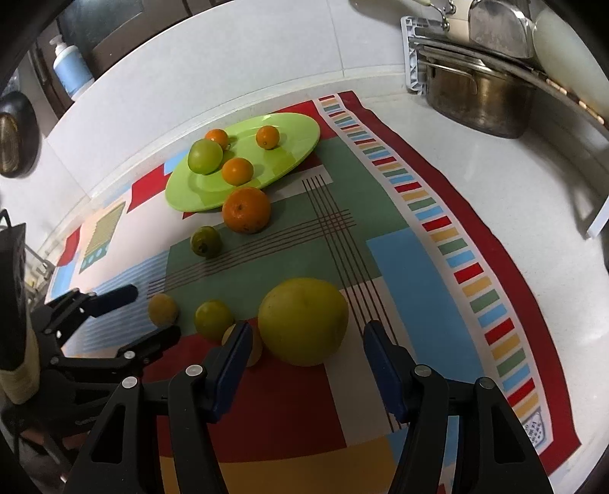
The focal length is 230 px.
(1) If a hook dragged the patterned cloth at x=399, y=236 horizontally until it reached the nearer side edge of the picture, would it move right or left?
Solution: right
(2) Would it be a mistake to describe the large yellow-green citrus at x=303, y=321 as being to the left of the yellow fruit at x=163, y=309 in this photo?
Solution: yes
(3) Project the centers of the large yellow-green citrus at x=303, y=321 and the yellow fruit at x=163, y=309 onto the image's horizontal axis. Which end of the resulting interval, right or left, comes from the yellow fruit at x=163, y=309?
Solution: left
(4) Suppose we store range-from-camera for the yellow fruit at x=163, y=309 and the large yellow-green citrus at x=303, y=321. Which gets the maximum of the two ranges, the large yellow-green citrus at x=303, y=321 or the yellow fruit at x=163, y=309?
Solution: the yellow fruit
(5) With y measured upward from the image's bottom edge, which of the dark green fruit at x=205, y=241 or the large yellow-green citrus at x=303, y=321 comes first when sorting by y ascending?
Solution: the large yellow-green citrus
